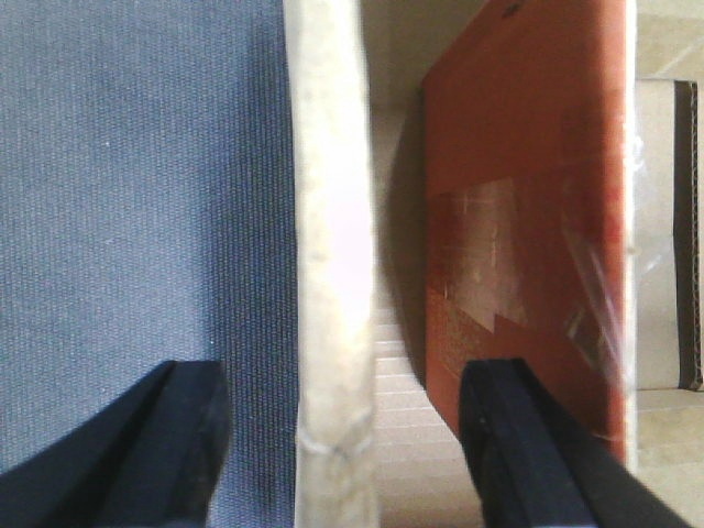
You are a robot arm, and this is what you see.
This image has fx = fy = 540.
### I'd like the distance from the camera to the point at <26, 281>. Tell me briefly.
Maybe 24.5 cm.

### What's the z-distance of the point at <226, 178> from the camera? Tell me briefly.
Looks like 25.1 cm.

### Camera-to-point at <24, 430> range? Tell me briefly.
Roughly 24.6 cm from the viewpoint.

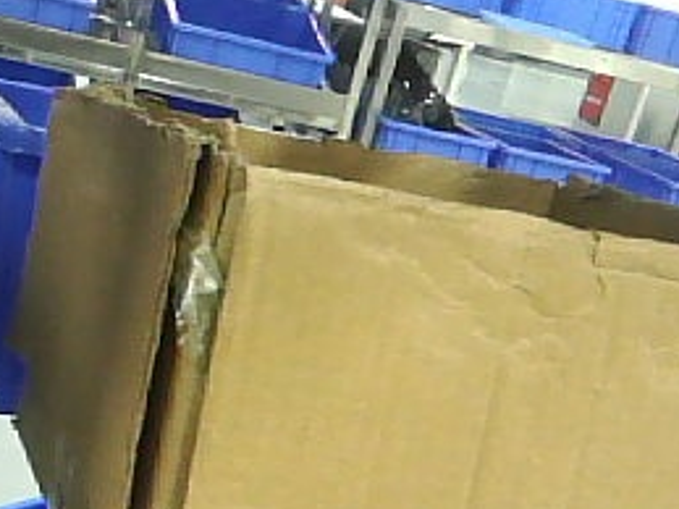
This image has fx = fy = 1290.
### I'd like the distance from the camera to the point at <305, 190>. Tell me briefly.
Maybe 41.8 cm.

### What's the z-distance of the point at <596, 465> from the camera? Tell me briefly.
Looks like 48.2 cm.

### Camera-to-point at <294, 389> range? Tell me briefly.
Roughly 42.9 cm from the viewpoint.

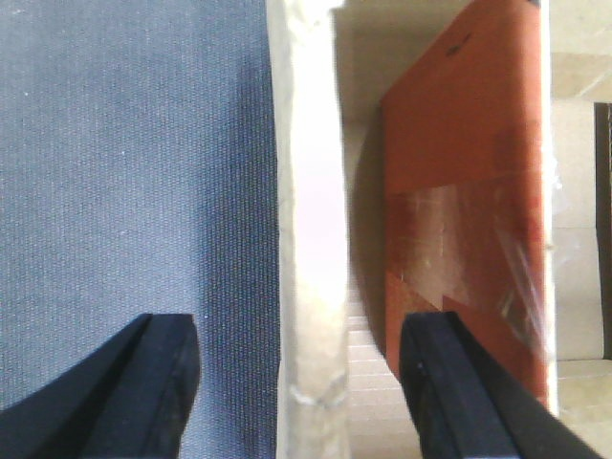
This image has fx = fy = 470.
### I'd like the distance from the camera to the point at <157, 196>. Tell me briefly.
Maybe 26.9 cm.

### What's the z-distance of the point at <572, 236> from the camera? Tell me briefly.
Looks like 27.7 cm.

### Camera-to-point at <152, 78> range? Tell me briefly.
Roughly 27.1 cm from the viewpoint.

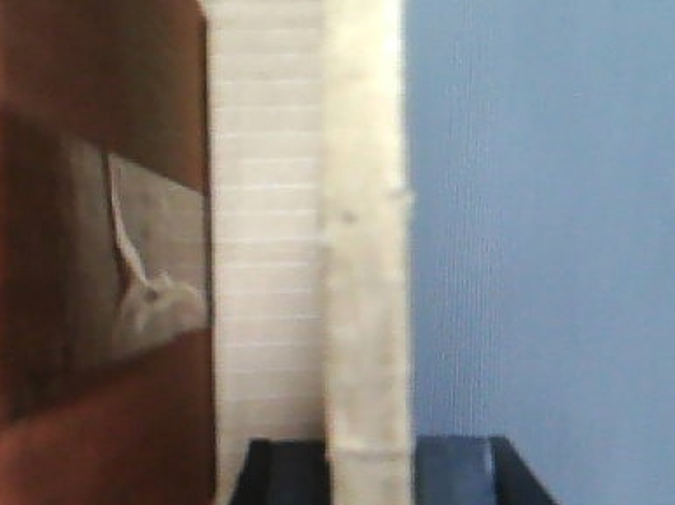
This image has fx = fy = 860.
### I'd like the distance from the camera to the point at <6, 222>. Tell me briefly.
Maybe 10.5 cm.

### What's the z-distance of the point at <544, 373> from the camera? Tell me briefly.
Looks like 40.5 cm.

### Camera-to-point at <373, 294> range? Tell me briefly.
Roughly 7.5 cm from the viewpoint.

